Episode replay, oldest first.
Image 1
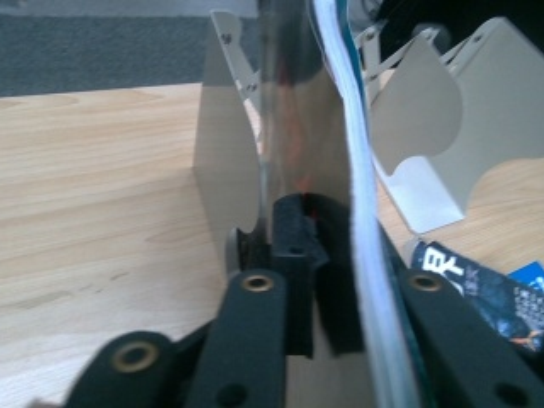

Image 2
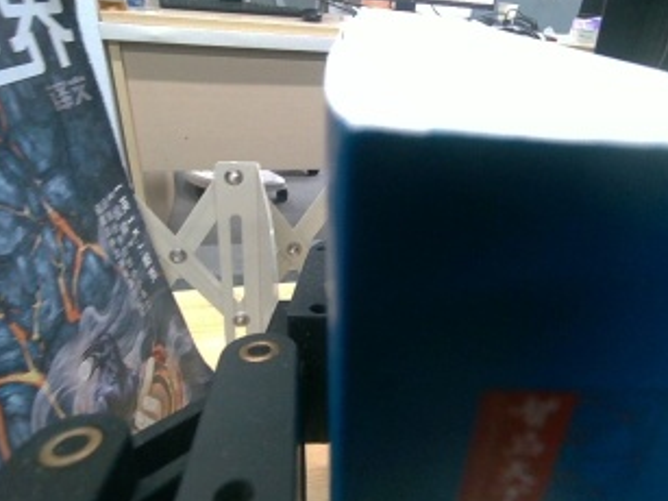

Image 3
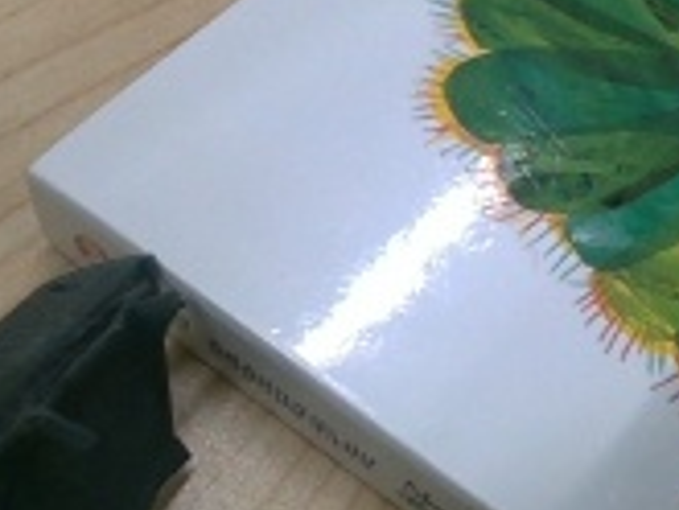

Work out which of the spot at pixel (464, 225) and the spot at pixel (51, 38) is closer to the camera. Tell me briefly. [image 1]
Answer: Closer: the spot at pixel (464, 225)
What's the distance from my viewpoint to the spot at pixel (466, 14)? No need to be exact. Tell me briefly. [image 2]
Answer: Maybe 1.69 metres.
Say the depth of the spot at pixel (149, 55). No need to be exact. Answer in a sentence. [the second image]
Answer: It's roughly 1.27 metres from the lens.
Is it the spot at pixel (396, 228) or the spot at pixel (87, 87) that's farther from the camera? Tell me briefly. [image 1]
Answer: The spot at pixel (87, 87), by depth.
